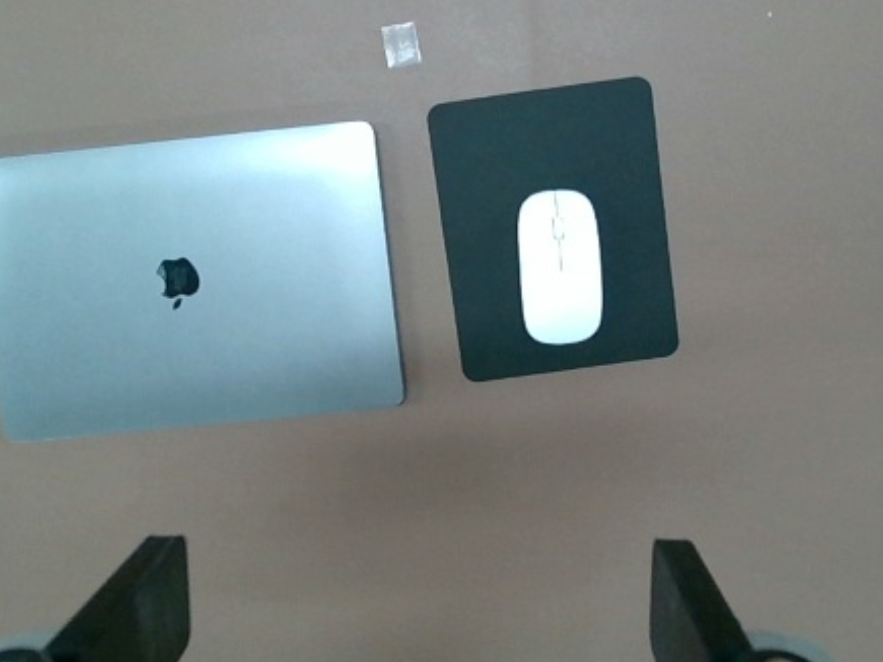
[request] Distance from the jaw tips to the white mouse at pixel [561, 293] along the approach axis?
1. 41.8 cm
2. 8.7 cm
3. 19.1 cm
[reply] 1. 41.8 cm
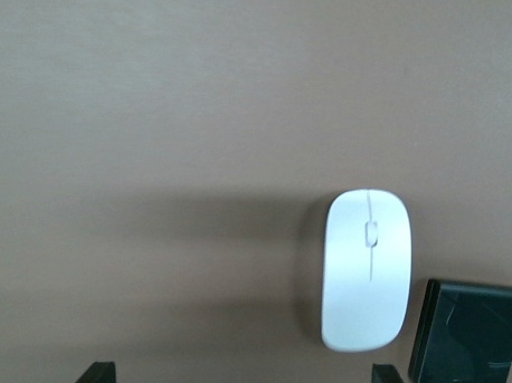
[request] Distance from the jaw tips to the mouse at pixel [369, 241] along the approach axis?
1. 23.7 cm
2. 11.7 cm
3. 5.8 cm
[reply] 2. 11.7 cm
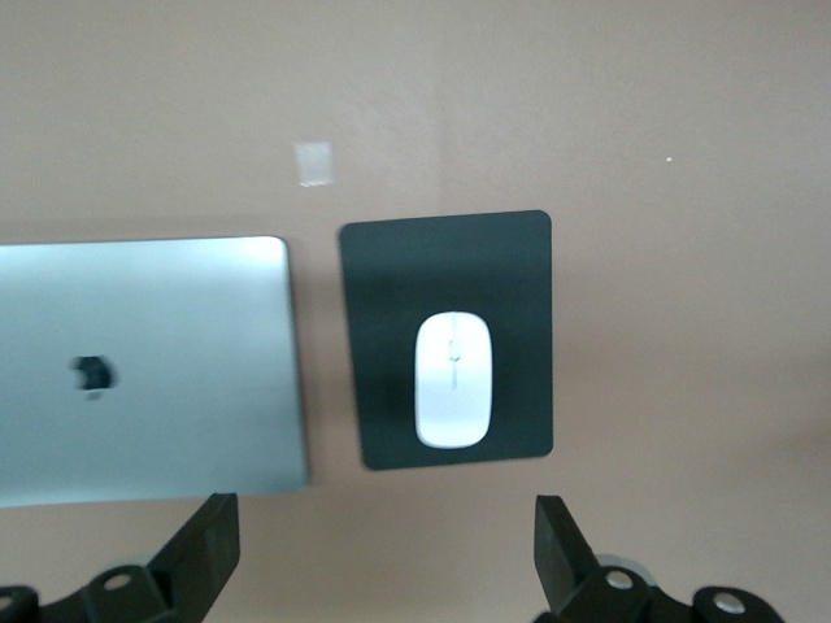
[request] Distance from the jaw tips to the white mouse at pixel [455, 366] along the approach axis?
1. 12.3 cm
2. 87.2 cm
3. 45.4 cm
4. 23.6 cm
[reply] 4. 23.6 cm
